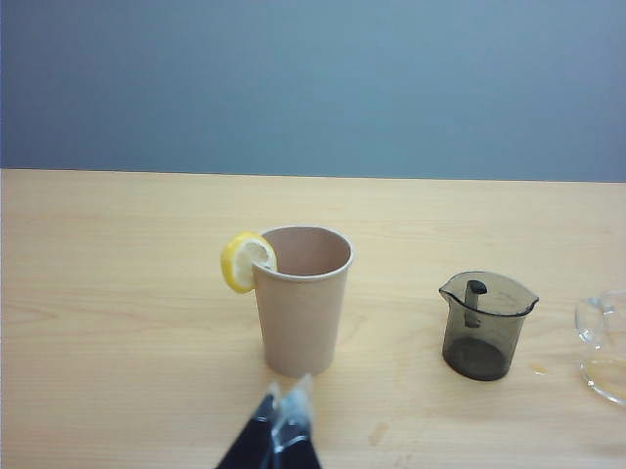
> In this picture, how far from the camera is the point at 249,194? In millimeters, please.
From the look of it, the point at 249,194 is 643 mm from the camera.
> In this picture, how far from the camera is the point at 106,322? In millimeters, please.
From the look of it, the point at 106,322 is 374 mm from the camera.
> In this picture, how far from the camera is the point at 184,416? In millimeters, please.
From the look of it, the point at 184,416 is 291 mm from the camera.
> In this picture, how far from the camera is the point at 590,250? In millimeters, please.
From the look of it, the point at 590,250 is 517 mm from the camera.
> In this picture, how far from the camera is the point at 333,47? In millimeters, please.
From the look of it, the point at 333,47 is 638 mm from the camera.
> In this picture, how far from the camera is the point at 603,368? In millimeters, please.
From the look of it, the point at 603,368 is 339 mm from the camera.
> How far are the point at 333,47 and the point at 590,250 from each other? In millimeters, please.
Measured point to point, the point at 333,47 and the point at 590,250 are 429 mm apart.
